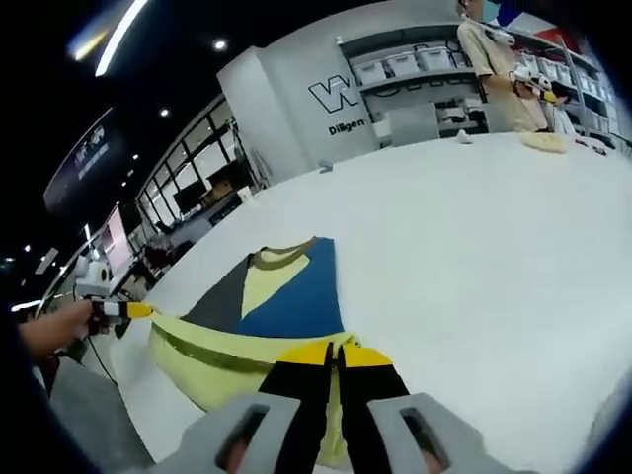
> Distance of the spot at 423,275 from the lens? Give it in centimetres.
21.3
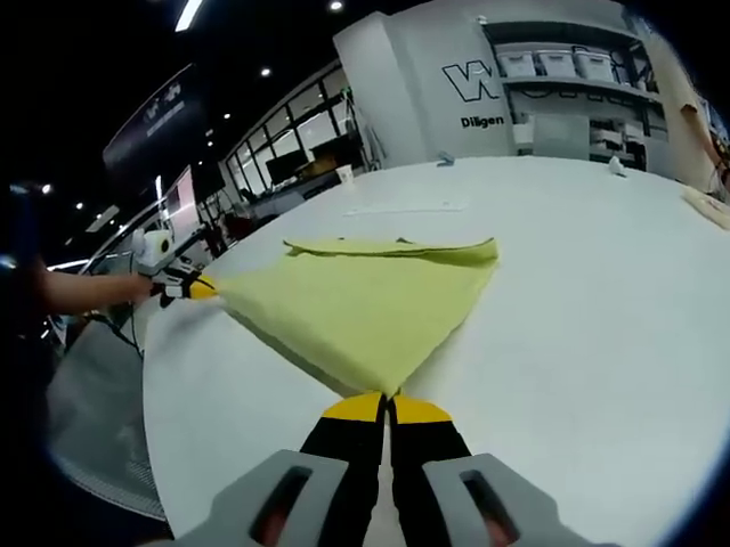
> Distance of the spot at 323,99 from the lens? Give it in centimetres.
308.0
